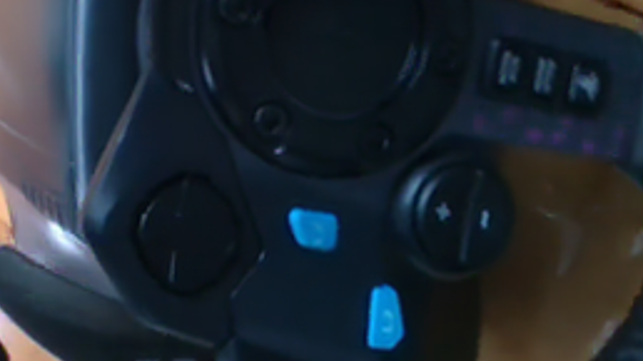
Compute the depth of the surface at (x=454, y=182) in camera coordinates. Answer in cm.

I'd say 28.0 cm.

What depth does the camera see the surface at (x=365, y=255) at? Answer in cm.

Its depth is about 28.2 cm.

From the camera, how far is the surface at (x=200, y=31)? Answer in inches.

Close to 9.9 in.

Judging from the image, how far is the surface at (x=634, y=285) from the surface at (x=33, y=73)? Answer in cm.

Straight line: 22.2 cm.

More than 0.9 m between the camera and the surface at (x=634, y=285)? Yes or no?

no

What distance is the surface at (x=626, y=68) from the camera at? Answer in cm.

The depth is 29.3 cm.

